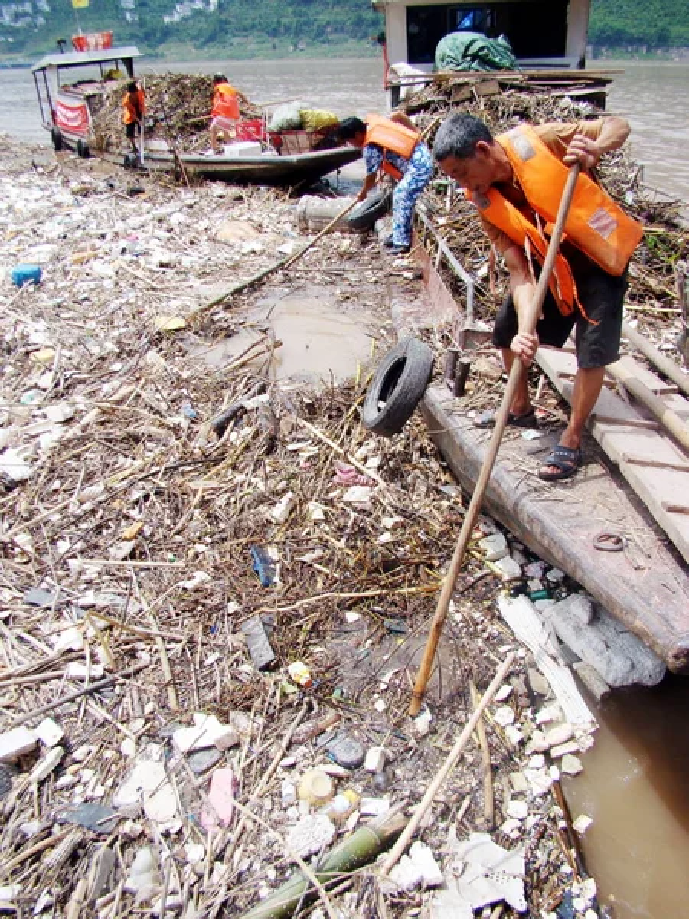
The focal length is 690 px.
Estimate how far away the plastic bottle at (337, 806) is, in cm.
231.5
